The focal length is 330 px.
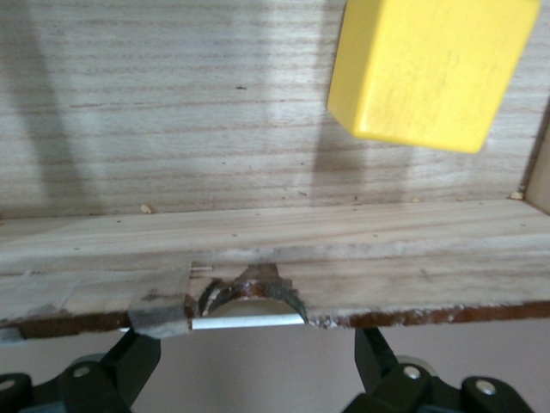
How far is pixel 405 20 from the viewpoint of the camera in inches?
4.27

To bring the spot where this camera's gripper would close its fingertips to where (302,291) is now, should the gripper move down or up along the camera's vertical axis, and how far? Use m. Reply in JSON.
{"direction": "up", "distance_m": 0.033}

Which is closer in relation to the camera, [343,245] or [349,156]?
[343,245]

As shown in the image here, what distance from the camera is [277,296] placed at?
0.395ft

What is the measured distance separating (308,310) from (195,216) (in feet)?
0.28

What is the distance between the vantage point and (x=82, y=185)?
168 millimetres

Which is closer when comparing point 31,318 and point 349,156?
point 31,318

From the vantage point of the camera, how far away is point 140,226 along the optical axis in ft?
0.54

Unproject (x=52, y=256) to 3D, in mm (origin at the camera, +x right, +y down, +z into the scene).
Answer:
(-95, 20, 139)

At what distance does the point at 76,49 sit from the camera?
144mm

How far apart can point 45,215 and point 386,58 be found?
0.585 ft

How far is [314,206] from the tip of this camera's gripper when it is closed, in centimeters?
7.3

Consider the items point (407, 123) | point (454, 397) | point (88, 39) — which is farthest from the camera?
point (88, 39)

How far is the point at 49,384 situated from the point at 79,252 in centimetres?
5.4

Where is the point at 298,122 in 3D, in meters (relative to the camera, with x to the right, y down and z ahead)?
(0.010, -0.043, 0.162)

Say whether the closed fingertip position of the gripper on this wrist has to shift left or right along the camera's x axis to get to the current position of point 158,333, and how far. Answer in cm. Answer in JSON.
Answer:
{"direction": "left", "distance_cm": 3.1}

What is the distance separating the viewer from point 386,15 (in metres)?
0.11

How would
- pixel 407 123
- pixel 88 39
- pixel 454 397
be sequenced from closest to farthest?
pixel 454 397, pixel 407 123, pixel 88 39

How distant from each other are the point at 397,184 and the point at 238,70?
0.330 ft

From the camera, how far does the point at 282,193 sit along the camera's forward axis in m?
0.18

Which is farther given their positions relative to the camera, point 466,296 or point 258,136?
point 258,136

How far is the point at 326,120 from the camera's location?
0.534ft

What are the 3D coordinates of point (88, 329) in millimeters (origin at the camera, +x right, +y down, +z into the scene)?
(-63, 40, 110)

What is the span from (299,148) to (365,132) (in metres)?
0.05

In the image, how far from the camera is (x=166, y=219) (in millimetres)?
170

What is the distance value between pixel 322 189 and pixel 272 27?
0.265 feet

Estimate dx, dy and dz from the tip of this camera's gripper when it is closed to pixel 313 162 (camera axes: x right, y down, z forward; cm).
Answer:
(2.9, -8.7, 0.7)
